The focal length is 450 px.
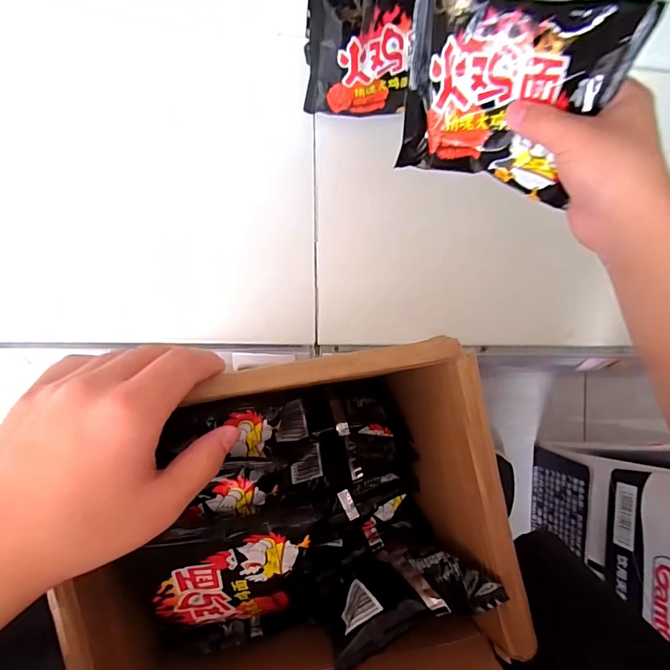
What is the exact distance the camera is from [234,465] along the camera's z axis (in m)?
0.290

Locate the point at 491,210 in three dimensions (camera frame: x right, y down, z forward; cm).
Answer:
(19.1, -14.2, 56.8)

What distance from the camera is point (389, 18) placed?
1.481 ft

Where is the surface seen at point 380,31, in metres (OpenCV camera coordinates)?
(0.043, -0.268, 0.459)

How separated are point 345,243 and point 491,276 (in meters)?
0.192

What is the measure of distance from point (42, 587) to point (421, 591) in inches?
8.61

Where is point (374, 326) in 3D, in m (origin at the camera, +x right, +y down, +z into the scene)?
(0.058, -0.004, 0.645)

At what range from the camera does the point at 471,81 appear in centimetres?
36.7

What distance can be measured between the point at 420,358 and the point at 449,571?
0.158 meters

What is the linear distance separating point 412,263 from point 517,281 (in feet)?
0.445

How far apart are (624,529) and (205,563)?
1.471 ft

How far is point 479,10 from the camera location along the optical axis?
347mm

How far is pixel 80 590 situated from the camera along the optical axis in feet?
0.867

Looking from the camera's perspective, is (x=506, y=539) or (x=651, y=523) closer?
(x=506, y=539)

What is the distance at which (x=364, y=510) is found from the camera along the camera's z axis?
0.391 meters

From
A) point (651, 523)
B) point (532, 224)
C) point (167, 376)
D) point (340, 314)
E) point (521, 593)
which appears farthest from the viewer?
point (340, 314)

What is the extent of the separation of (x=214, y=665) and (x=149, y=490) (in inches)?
8.50

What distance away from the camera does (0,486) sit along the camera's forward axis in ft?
0.603

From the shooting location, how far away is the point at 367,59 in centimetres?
47.4

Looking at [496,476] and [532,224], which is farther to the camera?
[532,224]

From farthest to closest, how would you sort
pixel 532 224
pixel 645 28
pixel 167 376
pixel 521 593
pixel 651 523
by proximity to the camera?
pixel 532 224 > pixel 651 523 > pixel 645 28 > pixel 521 593 > pixel 167 376

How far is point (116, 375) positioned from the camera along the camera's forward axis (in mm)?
220

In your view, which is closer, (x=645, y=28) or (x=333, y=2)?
(x=645, y=28)
